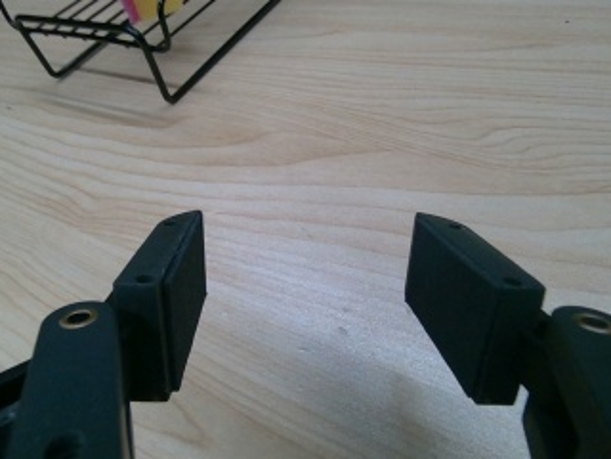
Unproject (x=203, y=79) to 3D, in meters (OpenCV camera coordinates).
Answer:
(-0.062, -0.090, 0.245)

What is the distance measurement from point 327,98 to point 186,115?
77 millimetres

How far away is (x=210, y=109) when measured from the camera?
0.224 metres

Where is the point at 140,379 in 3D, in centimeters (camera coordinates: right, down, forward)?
(-3.0, 2.7, 7.3)

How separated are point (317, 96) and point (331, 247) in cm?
9.7

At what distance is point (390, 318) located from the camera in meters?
0.139

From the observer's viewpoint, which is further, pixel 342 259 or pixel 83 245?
pixel 83 245

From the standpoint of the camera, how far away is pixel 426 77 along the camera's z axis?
0.216m

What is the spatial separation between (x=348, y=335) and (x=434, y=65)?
155 millimetres

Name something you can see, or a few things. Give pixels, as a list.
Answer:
- sponge (140, 10)

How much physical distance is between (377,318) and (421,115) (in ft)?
0.347

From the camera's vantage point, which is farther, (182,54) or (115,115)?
(182,54)

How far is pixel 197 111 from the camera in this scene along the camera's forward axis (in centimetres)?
22.5

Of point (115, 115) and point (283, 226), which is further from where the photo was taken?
point (115, 115)

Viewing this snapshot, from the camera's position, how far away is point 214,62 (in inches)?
9.93

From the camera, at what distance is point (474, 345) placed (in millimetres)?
79

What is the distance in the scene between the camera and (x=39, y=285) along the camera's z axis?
0.165 metres

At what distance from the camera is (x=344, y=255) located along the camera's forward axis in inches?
6.14
